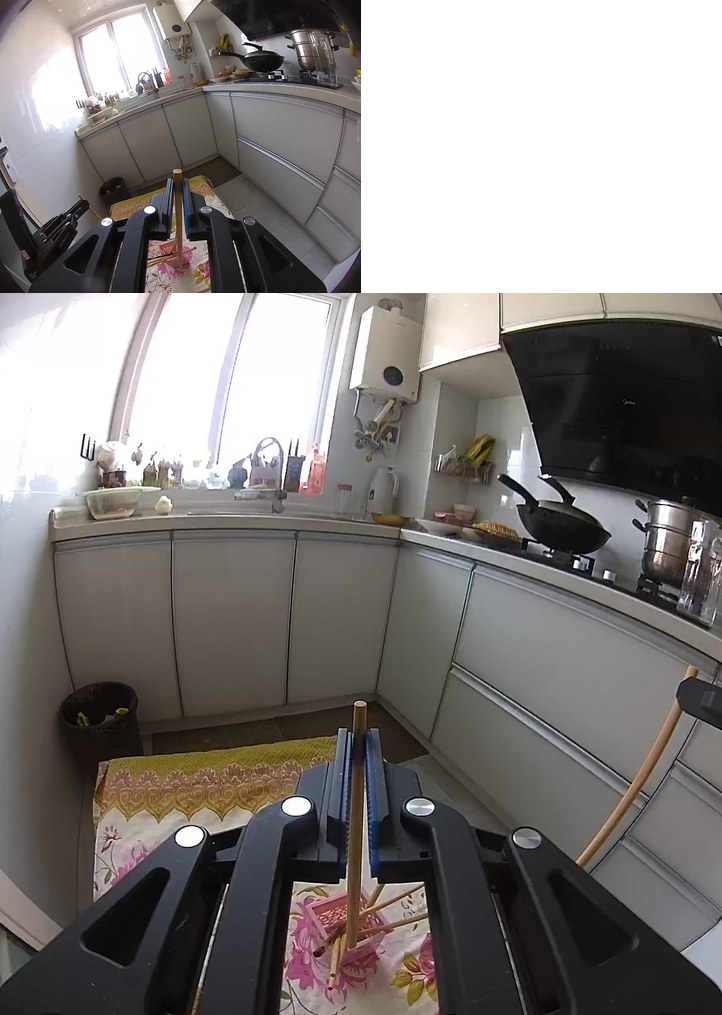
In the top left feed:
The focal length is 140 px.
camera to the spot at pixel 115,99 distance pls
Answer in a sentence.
The spot at pixel 115,99 lies at roughly 59.5 inches from the camera.

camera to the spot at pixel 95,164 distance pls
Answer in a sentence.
The spot at pixel 95,164 lies at roughly 44.6 inches from the camera.

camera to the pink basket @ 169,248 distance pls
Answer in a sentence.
The pink basket @ 169,248 lies at roughly 16.3 inches from the camera.

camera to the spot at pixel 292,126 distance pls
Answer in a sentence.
The spot at pixel 292,126 lies at roughly 17.7 inches from the camera.

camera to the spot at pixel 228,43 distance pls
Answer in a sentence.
The spot at pixel 228,43 lies at roughly 44.7 inches from the camera.

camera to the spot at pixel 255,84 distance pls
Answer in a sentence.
The spot at pixel 255,84 lies at roughly 21.7 inches from the camera.

